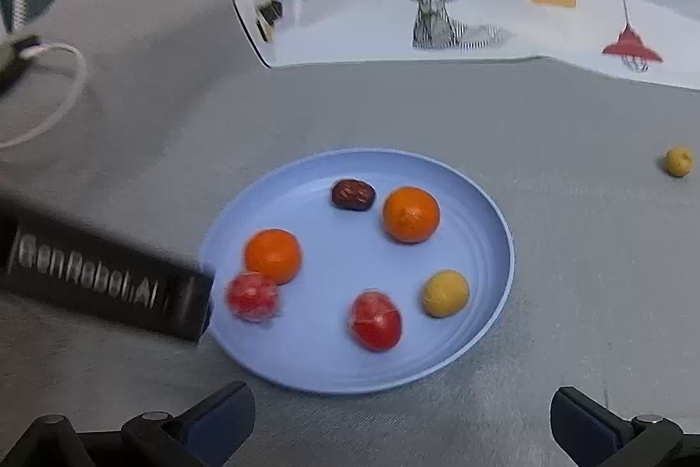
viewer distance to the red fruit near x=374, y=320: 25.8cm.
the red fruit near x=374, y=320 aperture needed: 2.8cm.
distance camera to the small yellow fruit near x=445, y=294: 27.5cm.
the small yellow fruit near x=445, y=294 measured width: 3.0cm.
